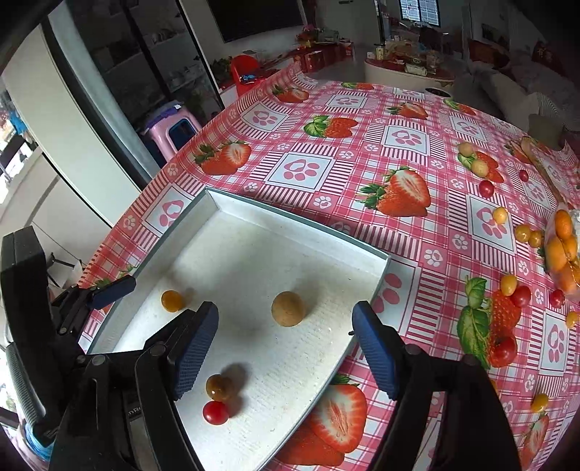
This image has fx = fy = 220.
The camera is separated from the surface at column 289, row 58 by 2.050 metres.
The surface at column 159, row 245 and the surface at column 233, row 322 sit about 0.119 metres from each other.
From the viewpoint of this photo, the surface at column 341, row 263 is 0.191 metres away.
The camera is separated from the surface at column 474, row 227 by 0.177 metres.
From the viewpoint of this photo, the surface at column 455, row 257 is 0.169 metres away.
